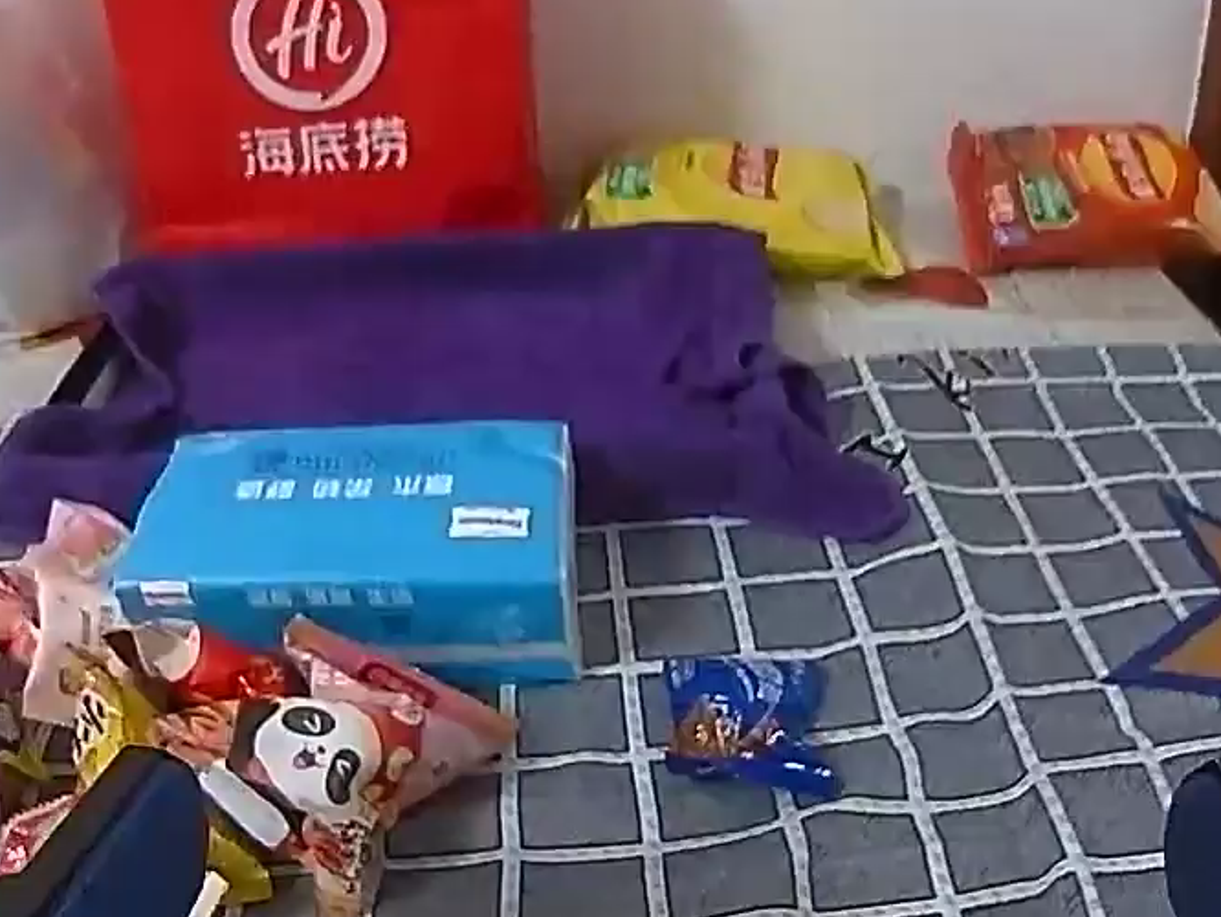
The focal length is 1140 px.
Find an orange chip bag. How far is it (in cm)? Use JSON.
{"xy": [1047, 193], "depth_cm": 66.2}
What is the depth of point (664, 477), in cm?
44.8
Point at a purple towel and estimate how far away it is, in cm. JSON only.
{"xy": [640, 342], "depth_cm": 55.9}
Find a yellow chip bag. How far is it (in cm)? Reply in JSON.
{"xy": [803, 200], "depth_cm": 64.3}
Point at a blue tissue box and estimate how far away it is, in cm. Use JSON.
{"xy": [426, 541], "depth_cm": 36.2}
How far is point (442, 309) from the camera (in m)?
0.594
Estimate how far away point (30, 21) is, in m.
0.542
